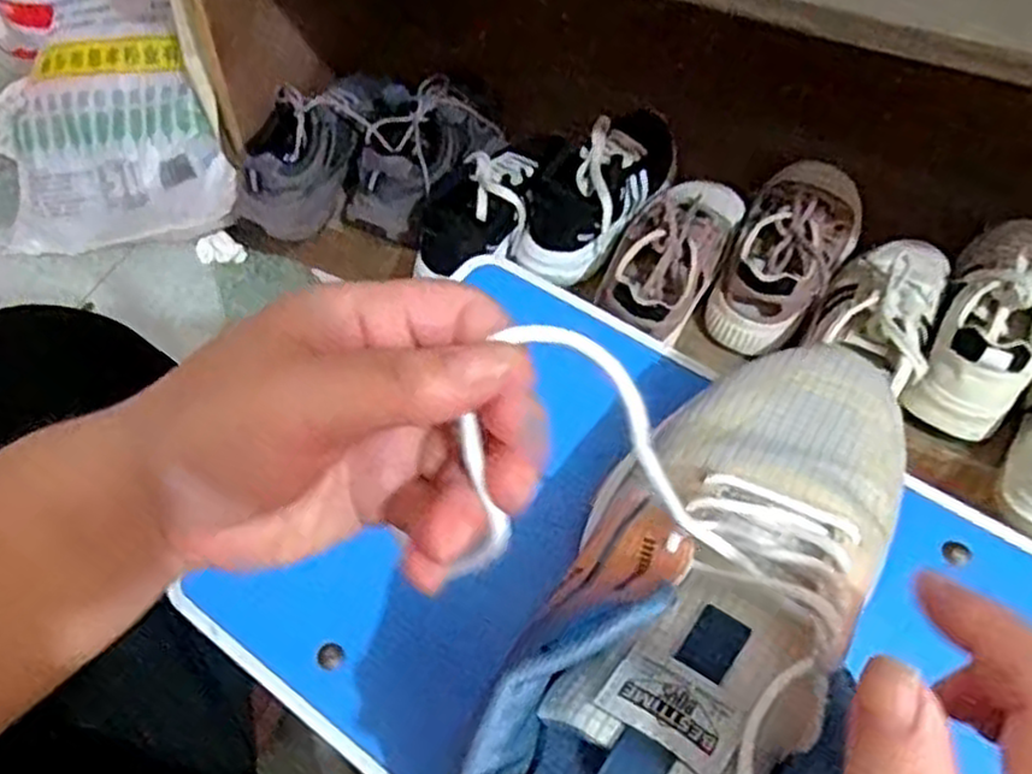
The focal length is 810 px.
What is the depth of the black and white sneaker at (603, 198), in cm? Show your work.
Edge pixels: (657, 112), (525, 269)
Real size parallel to the image plane ≈ 21.0 cm
Size in the image = sqrt((657 - 525)^2 + (269 - 112)^2) = 205 px
Distance from the camera = focal length * real size / size in the image = 810 * 21.0 / 205 = 83.0 cm
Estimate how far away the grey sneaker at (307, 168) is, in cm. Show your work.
Edge pixels: (347, 77), (291, 243)
Real size parallel to the image plane ≈ 19.3 cm
Size in the image = sqrt((347 - 291)^2 + (243 - 77)^2) = 175 px
Distance from the camera = focal length * real size / size in the image = 810 * 19.3 / 175 = 89.3 cm
